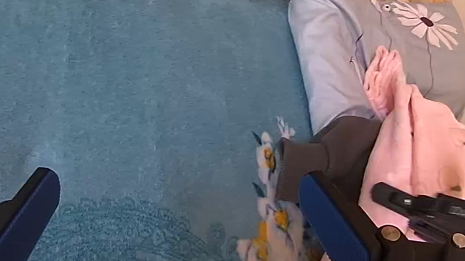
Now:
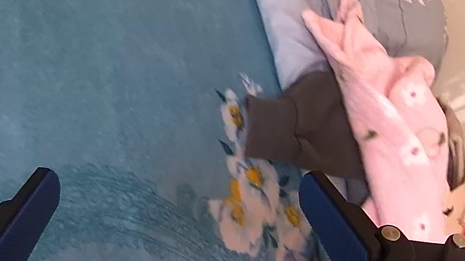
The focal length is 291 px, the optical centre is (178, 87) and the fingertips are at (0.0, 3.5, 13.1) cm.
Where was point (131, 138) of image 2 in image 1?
[170, 175]
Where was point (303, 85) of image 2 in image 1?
[334, 131]
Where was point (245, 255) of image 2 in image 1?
out of view
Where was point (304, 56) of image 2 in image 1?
[338, 102]
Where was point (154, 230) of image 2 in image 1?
out of view
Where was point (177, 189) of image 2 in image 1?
[209, 228]
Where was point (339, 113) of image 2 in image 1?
[367, 156]
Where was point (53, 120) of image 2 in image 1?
[96, 151]
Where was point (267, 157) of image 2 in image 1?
[295, 200]
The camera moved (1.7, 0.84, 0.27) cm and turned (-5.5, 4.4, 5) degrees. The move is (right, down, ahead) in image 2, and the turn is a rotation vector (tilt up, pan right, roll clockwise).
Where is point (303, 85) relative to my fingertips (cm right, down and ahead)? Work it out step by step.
Same point in image 1: (334, 131)
Lens distortion: too large to triangulate
Depth ≈ 28.4 cm
Right of the camera ≈ 13.1 cm
Down from the camera ≈ -0.1 cm
From the fingertips = (right, down, depth) - fingertips = (13.1, -0.1, 28.4) - (0.0, 3.5, 13.1) = (13.1, -3.6, 15.3) cm
Would the fingertips close on that exact spot? no
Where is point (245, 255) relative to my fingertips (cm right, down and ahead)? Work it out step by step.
Same point in image 1: out of view, so can't triangulate
Depth ≈ 22.3 cm
Right of the camera ≈ 6.0 cm
Down from the camera ≈ 15.0 cm
From the fingertips = (right, down, depth) - fingertips = (6.0, 15.0, 22.3) - (0.0, 3.5, 13.1) = (6.0, 11.5, 9.2) cm
Would the fingertips close on that exact spot? no
